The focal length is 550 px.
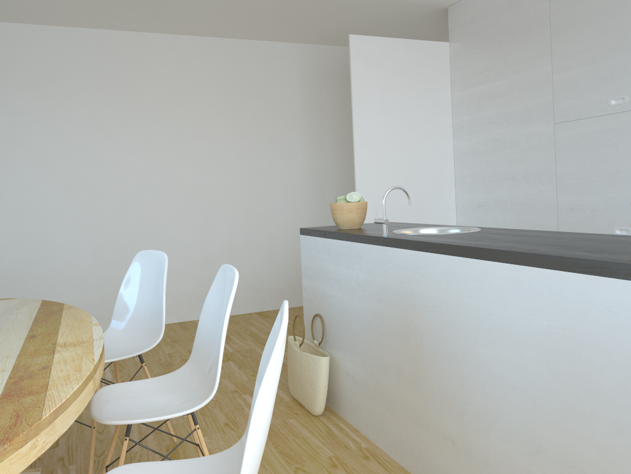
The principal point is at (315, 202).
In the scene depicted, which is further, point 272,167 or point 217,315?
point 272,167

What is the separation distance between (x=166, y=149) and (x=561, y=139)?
336 centimetres

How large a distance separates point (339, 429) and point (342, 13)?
3458 mm

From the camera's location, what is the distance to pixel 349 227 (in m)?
2.92

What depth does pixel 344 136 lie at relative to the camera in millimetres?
5821

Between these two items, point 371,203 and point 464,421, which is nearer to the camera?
point 464,421

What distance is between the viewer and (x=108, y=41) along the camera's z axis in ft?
16.1

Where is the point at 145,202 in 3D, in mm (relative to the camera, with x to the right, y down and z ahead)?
(-1564, 2, 5024)

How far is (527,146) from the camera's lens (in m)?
3.94

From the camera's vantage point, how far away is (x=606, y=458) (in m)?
1.35

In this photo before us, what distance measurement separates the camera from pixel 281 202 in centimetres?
554

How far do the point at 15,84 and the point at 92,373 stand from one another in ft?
13.3

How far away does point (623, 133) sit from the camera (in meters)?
3.24

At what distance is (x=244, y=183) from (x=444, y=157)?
196cm

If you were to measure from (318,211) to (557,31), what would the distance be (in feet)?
9.44

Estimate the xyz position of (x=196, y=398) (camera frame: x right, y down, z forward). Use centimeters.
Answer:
(-41, 67, 187)

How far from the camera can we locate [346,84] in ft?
19.1

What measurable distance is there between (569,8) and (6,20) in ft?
14.3

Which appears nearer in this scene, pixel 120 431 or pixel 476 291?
pixel 476 291

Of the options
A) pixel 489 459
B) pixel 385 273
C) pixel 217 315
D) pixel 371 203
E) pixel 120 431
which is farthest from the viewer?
pixel 371 203

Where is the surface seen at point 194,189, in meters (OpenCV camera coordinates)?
(-1.15, -0.12, 5.20)

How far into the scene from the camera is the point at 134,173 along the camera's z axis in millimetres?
4983

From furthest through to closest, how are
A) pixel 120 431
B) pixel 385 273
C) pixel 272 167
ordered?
pixel 272 167 → pixel 120 431 → pixel 385 273
